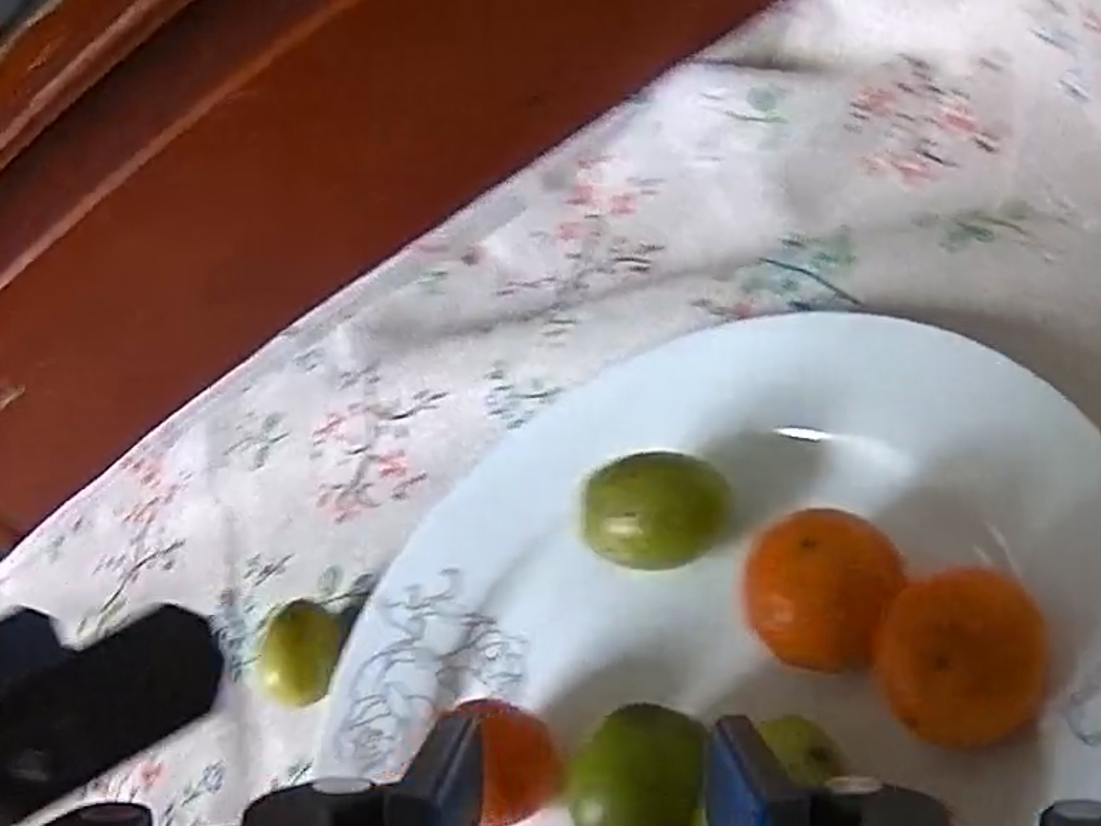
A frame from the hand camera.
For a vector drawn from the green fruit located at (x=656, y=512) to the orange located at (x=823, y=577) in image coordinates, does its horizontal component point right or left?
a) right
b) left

a)

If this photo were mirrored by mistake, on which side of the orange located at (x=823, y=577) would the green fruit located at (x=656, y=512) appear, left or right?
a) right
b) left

a)

